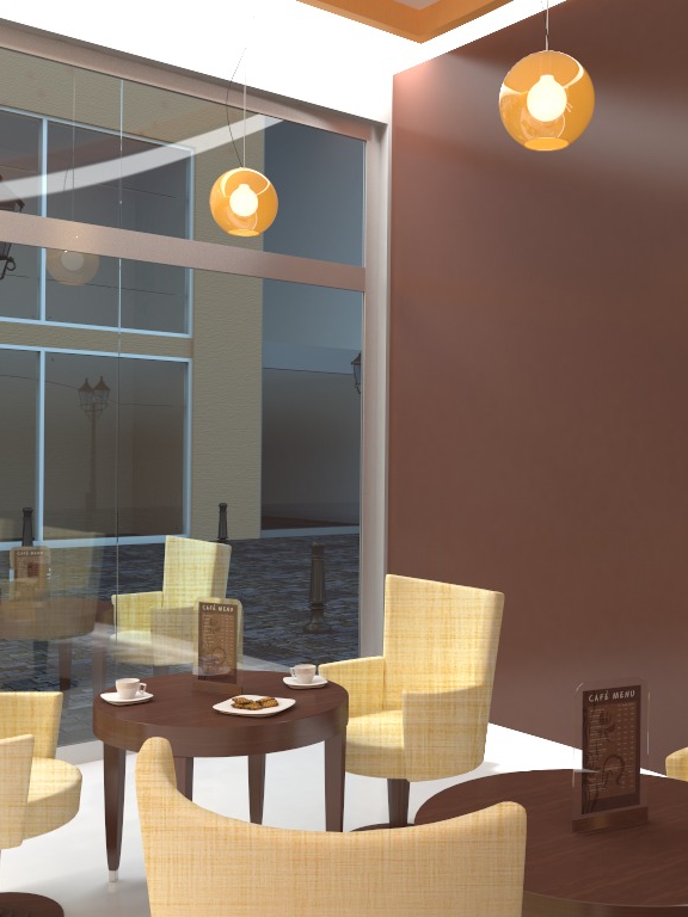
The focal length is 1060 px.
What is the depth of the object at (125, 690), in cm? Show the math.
Opposite edges: (102, 698), (152, 694)
Real size ≈ 17.2 cm
Size in pixels = √((152 - 102)² + (698 - 694)²) = 50 px
Distance = focal length × real size / size in pixels = 1060 × 17.2 / 50 = 364.6 cm
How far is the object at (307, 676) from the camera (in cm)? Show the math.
Opposite edges: (283, 682), (326, 678)
Real size ≈ 15.6 cm
Size in pixels = √((326 - 283)² + (682 - 678)²) = 43 px
Distance = focal length × real size / size in pixels = 1060 × 15.6 / 43 = 384.6 cm
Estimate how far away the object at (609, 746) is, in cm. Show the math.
Opposite edges: (610, 680), (608, 828)
Real size ≈ 33.7 cm
Size in pixels = √((610 - 608)² + (828 - 680)²) = 148 px
Distance = focal length × real size / size in pixels = 1060 × 33.7 / 148 = 241.4 cm
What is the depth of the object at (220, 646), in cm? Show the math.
Opposite edges: (218, 598), (217, 694)
Real size ≈ 33.6 cm
Size in pixels = √((218 - 217)² + (694 - 598)²) = 96 px
Distance = focal length × real size / size in pixels = 1060 × 33.6 / 96 = 371.0 cm
